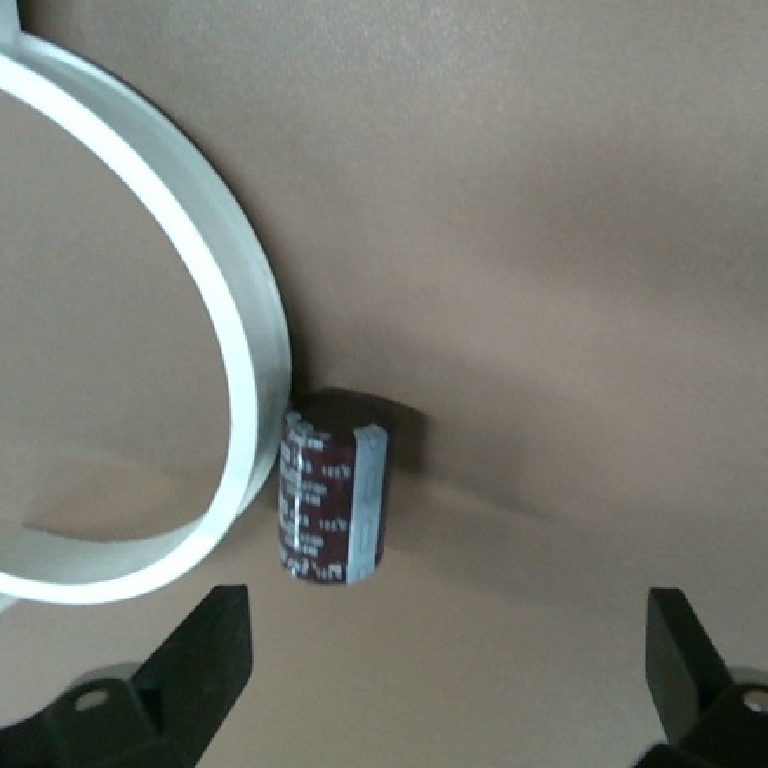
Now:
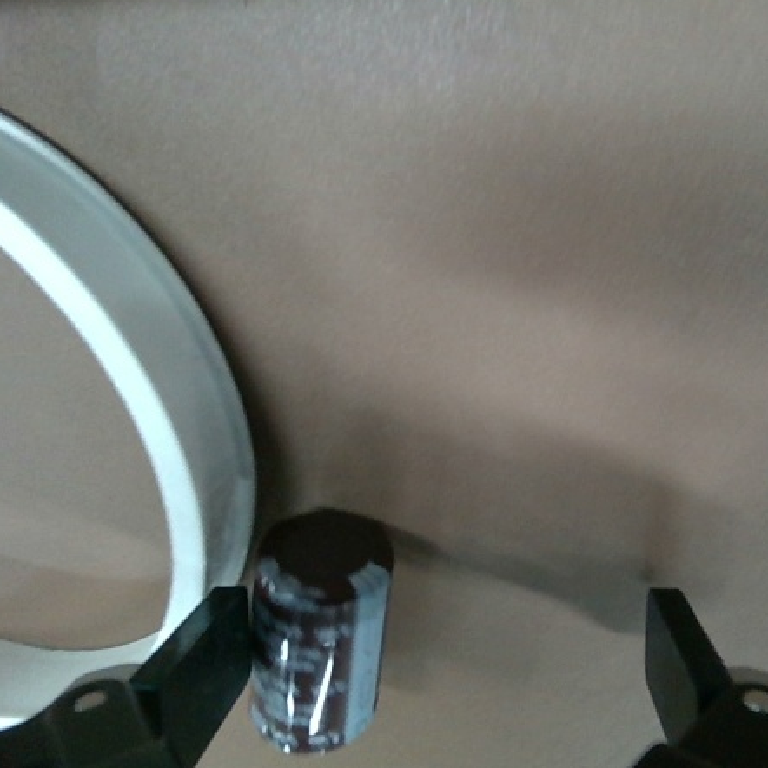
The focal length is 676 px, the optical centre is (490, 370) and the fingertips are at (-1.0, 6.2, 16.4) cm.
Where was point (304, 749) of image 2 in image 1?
[312, 577]
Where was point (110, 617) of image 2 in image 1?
[160, 509]
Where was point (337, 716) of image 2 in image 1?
[340, 552]
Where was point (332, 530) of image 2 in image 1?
[347, 401]
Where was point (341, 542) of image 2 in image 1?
[352, 408]
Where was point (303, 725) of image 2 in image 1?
[311, 554]
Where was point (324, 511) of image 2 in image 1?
[343, 391]
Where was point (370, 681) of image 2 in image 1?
[371, 532]
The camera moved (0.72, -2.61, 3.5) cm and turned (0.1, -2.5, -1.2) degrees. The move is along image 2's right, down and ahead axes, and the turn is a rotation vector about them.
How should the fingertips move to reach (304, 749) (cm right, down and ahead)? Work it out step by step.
Same point in image 1: (312, 577)
Lens distortion: small
Corrected for the turn = (312, 577) rotated by (-0.1, 2.5, 1.2) degrees = (339, 573)
Parallax in y = 573 − 749 = -176 px
Pixels from centre = 573 − 370 = 203 px
Depth = (focal length × move down − pixels from centre × move ahead) / parallax = (676 × (-2.61) − 203 × 3.5) / (-176) = (-1764.36 − 710.5) / (-176) = -2474.86 / (-176) = 14.1 cm
Right of the camera = (x − centre x) × depth / focal length = (304 − 490) × 14.1 / 676 = -3.9 cm
Down from the camera = (y − centre y) × depth / focal length = (749 − 370) × 14.1 / 676 = 7.9 cm
Offset = (right, down, depth) − fingertips = (-3.9, 7.9, 14.1) − (-1.0, 6.2, 16.4) = (-2.9, 1.7, -2.3) cm
Would closing now pinch that exact spot? maybe
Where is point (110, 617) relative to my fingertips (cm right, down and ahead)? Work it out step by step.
Same point in image 1: (160, 509)
Lens distortion: small
Corrected for the turn = (160, 509) rotated by (-0.1, 2.5, 1.2) degrees = (193, 501)
Parallax in y = 501 − 617 = -116 px
Pixels from centre = 501 − 370 = 131 px
Depth = (focal length × move down − pixels from centre × move ahead) / parallax = (676 × (-2.61) − 131 × 3.5) / (-116) = (-1764.36 − 458.5) / (-116) = -2222.86 / (-116) = 19.2 cm
Right of the camera ≈ -11.0 cm
Down from the camera ≈ 7.1 cm
Offset = (right, down, depth) − fingertips = (-11.0, 7.1, 19.2) − (-1.0, 6.2, 16.4) = (-10.0, 0.9, 2.8) cm
Would closing now pinch that exact spot? no
